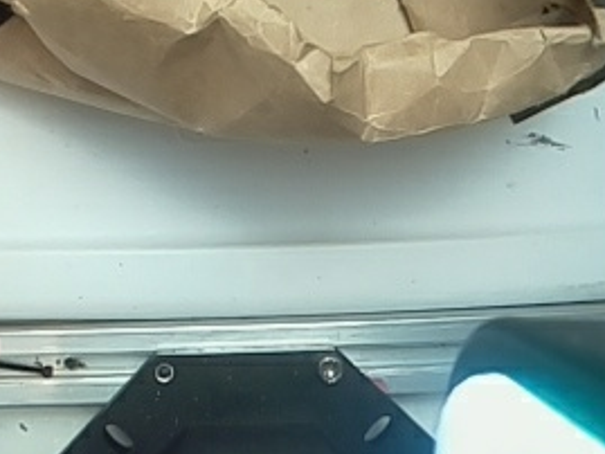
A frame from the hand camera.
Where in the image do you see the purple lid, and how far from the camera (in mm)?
not in view

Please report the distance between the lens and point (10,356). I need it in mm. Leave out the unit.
275

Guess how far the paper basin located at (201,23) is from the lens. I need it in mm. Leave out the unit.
174

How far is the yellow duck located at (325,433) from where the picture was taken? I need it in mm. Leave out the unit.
not in frame

